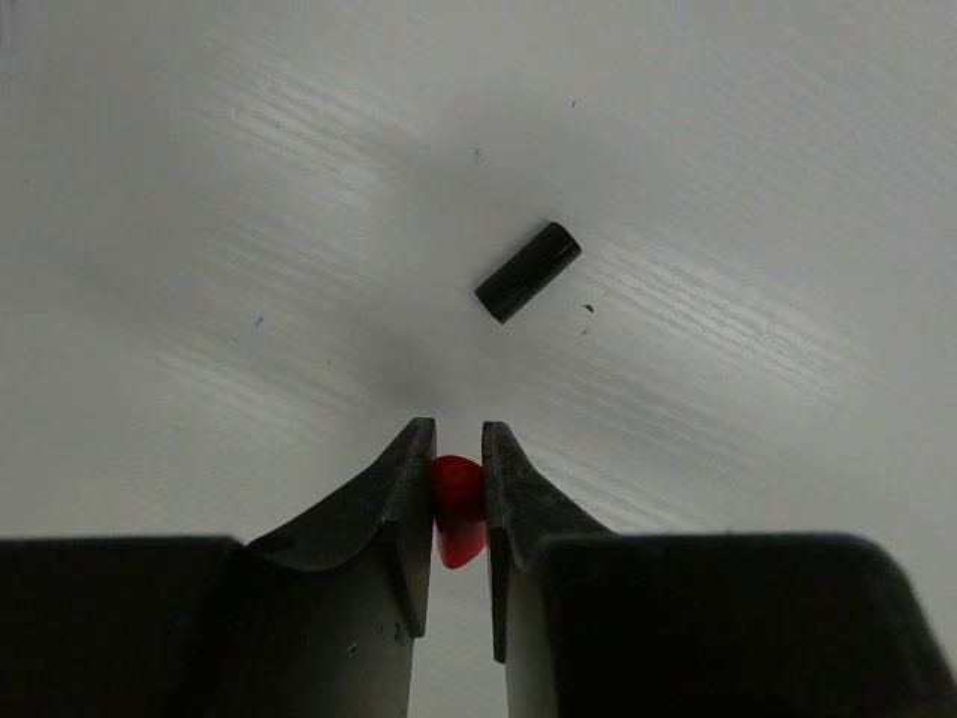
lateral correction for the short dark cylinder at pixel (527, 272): Right.
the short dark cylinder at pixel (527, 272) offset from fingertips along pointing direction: 3.8 centimetres.
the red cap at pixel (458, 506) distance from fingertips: 2.6 centimetres.
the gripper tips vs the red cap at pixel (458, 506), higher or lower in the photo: Higher.
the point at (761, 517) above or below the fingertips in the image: Below.
